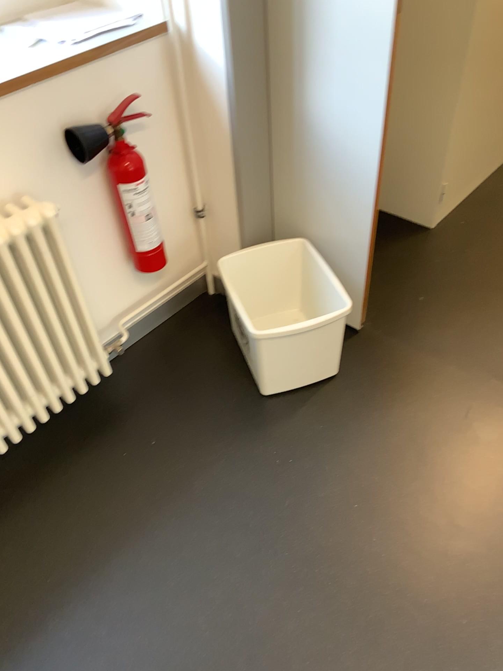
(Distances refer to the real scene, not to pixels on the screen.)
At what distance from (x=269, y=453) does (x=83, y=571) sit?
594mm

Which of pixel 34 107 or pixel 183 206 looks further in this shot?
pixel 183 206

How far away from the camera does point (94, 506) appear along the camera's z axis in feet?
5.16

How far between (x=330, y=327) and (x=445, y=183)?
1103 millimetres

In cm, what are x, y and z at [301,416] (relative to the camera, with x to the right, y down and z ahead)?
(16, 26, 176)

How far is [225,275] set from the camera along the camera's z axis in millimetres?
1857

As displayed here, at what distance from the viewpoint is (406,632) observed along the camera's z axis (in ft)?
4.28

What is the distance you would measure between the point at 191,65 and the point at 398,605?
1542 millimetres

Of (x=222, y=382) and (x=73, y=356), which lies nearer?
(x=73, y=356)

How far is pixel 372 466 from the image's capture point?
161 centimetres

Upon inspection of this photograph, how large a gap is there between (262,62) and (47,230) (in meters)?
0.78

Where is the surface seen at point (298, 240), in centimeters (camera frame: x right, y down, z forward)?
(16, -32, 191)

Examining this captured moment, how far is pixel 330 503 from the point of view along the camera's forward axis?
1.54 meters

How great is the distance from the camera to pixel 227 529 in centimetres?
150

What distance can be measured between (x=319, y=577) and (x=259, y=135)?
1.28 meters

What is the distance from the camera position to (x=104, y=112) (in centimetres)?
154

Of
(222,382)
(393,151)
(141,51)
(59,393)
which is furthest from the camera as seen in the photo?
(393,151)

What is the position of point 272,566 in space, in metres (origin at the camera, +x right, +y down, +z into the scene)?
(0.05, 0.59, 1.42)

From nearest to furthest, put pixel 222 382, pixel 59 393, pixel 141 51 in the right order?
pixel 141 51 → pixel 59 393 → pixel 222 382

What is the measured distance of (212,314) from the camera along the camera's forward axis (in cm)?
214

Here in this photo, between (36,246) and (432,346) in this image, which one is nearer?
(36,246)

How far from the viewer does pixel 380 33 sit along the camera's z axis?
1335mm

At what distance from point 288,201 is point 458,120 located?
84 centimetres
